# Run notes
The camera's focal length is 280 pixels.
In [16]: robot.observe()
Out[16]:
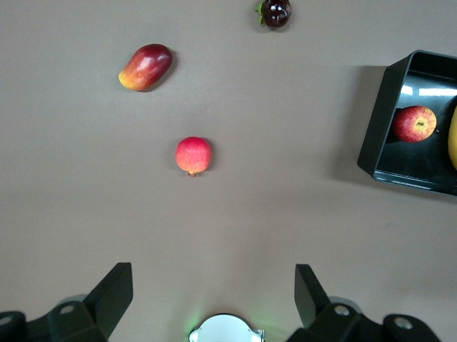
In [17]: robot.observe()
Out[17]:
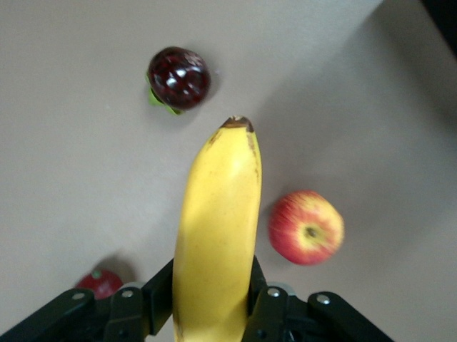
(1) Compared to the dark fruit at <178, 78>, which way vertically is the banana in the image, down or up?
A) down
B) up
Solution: A) down
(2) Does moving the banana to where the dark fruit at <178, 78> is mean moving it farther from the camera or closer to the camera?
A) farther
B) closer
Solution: A) farther
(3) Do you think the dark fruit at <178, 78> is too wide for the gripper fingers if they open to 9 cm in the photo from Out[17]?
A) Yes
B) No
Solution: B) No
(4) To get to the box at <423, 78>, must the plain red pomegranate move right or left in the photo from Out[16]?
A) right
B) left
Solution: A) right
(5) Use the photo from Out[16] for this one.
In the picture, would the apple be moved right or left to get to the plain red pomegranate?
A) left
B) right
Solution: A) left
